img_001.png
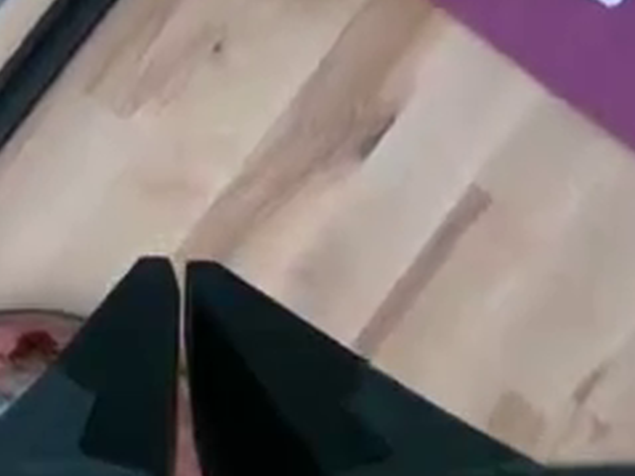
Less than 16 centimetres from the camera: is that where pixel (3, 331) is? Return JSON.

{"answer": false}

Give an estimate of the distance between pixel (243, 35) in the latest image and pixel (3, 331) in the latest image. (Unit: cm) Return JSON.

{"answer_cm": 18}

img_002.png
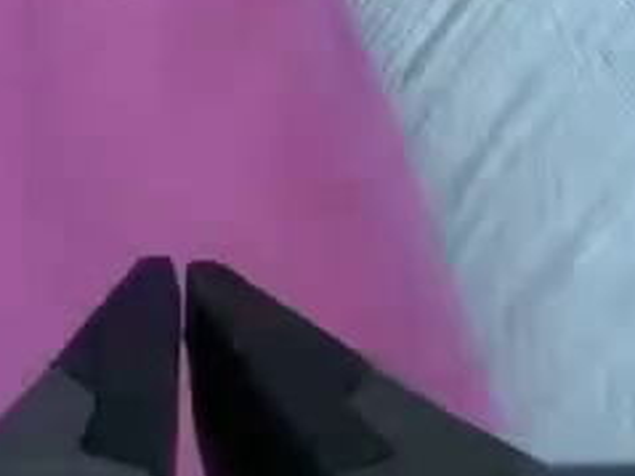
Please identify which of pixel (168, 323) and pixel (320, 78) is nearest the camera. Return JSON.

{"answer": "pixel (168, 323)"}

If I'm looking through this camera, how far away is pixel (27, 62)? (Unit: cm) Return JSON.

{"answer_cm": 15}

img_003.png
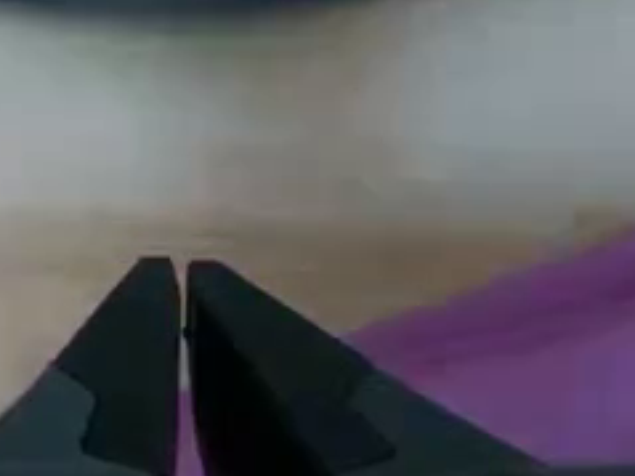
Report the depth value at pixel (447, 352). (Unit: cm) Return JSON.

{"answer_cm": 13}

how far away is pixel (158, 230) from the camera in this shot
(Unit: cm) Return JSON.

{"answer_cm": 13}

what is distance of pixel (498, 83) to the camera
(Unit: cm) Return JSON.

{"answer_cm": 13}

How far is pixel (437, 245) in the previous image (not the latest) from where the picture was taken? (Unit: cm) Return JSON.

{"answer_cm": 16}

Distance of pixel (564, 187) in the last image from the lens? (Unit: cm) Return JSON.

{"answer_cm": 13}

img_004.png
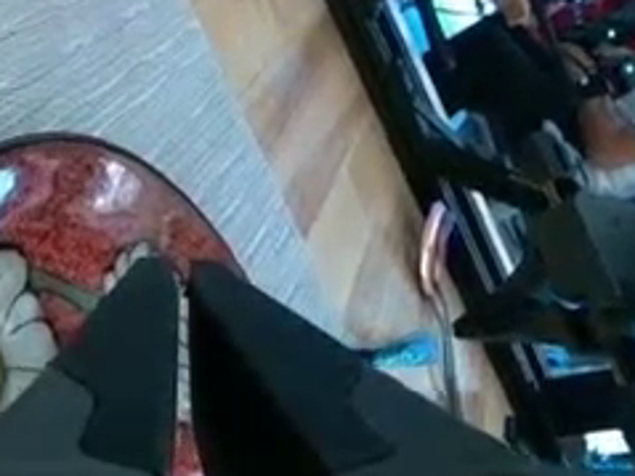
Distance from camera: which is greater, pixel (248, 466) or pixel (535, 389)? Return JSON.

{"answer": "pixel (535, 389)"}

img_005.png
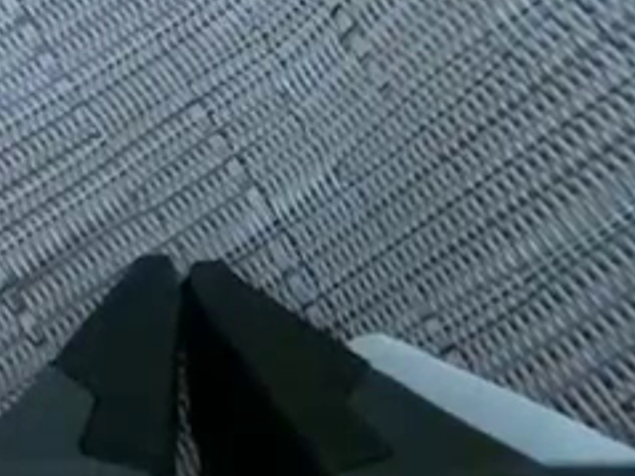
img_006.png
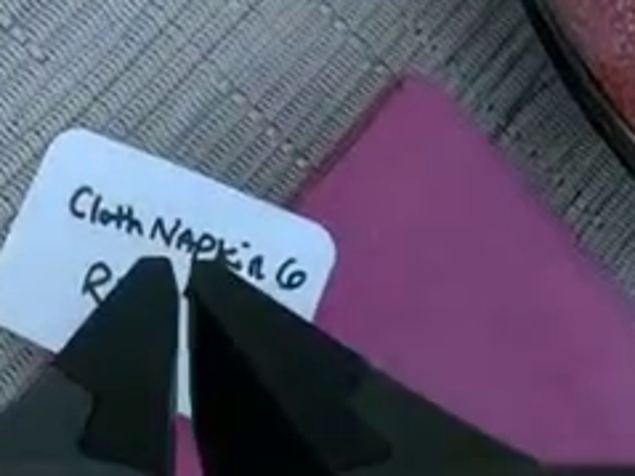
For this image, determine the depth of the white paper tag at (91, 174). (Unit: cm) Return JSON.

{"answer_cm": 14}

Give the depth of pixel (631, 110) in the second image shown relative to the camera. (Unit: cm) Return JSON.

{"answer_cm": 16}

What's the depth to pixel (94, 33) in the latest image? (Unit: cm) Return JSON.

{"answer_cm": 15}

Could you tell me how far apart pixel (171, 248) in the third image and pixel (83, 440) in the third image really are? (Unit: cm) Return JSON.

{"answer_cm": 7}

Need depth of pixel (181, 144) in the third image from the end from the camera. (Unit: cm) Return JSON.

{"answer_cm": 37}

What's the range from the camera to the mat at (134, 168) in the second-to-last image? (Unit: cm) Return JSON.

{"answer_cm": 10}

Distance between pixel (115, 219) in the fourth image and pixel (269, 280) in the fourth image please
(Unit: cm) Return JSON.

{"answer_cm": 13}

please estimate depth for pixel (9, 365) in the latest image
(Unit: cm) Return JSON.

{"answer_cm": 14}

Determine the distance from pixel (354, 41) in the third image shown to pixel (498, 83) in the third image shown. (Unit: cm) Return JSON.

{"answer_cm": 2}

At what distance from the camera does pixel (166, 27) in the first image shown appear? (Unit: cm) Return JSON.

{"answer_cm": 40}

